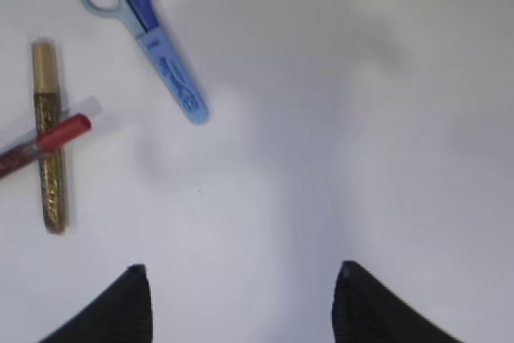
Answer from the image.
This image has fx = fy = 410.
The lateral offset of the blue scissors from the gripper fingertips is 6.3 cm left.
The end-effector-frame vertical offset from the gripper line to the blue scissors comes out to 6.3 cm up.
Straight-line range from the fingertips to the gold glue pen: 22.2 cm.
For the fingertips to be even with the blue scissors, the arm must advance 19.3 cm.
